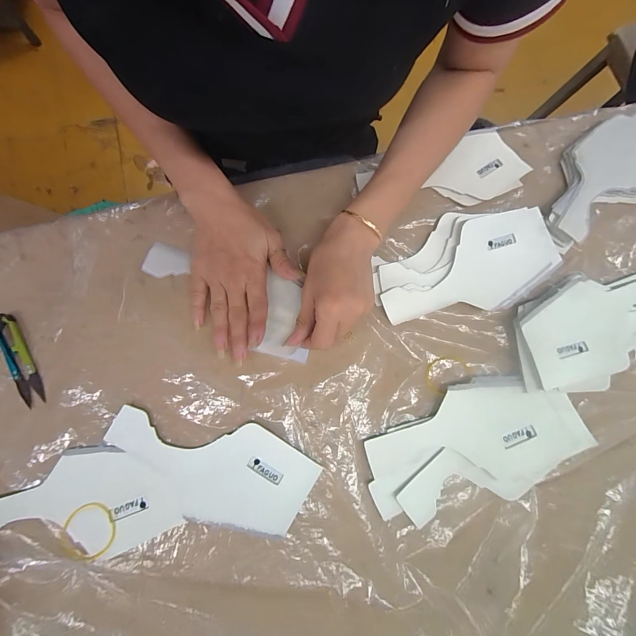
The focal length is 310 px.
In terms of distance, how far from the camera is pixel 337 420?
30.0 centimetres

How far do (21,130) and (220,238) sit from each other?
58.42 inches

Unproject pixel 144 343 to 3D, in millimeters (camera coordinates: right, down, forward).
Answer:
(-176, 26, 312)

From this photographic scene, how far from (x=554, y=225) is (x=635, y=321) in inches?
5.22

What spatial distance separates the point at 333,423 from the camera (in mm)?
298

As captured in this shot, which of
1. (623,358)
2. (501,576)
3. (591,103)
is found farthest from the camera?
(591,103)

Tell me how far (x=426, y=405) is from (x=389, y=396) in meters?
0.037

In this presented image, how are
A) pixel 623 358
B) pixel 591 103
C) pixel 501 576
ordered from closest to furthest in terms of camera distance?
pixel 501 576 → pixel 623 358 → pixel 591 103

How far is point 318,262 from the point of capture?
28.4 cm

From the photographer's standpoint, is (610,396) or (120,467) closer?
(120,467)

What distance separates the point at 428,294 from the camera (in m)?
0.330

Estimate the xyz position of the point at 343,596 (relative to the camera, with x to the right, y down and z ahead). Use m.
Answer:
(0.022, 0.242, 0.267)

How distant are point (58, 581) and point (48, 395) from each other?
156 mm

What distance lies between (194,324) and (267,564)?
23.1cm

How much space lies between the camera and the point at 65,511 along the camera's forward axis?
27.6 cm

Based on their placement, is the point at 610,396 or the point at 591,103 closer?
the point at 610,396

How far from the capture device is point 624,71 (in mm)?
718

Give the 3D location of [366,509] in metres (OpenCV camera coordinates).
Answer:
(0.044, 0.175, 0.281)

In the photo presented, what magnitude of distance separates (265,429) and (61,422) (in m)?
0.194

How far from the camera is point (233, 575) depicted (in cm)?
27.3

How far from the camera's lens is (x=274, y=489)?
0.944 feet

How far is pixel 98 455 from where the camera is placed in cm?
28.6
